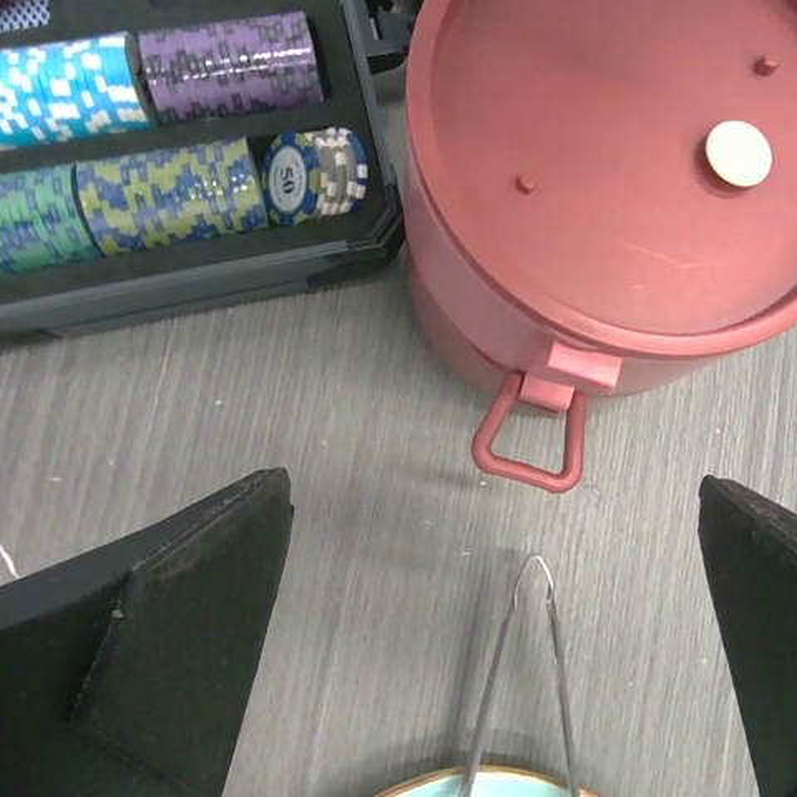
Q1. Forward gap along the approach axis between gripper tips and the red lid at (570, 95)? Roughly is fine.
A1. 0.12 m along the approach axis.

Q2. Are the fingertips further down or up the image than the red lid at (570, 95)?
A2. The fingertips are further down in the image.

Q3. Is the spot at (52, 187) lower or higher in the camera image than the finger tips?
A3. In the camera image, the spot at (52, 187) appears higher than the finger tips.

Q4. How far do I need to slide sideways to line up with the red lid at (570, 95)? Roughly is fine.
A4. It comes to 0.02 m to the right.

